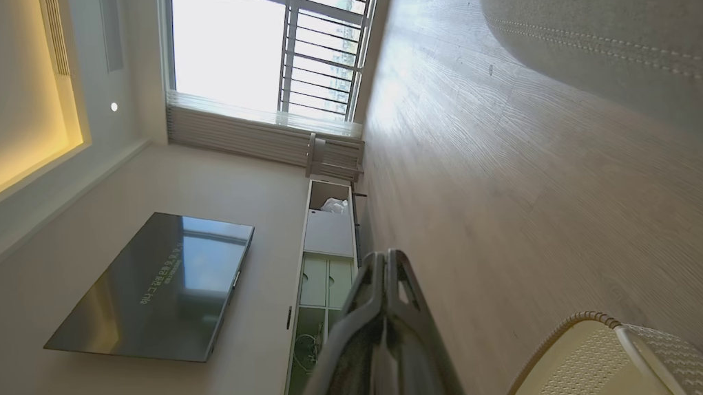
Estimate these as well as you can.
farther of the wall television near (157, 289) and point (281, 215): point (281, 215)
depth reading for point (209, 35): 334 centimeters
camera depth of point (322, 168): 320 centimeters
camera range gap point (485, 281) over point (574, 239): 28 centimeters
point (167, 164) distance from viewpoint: 325 centimeters
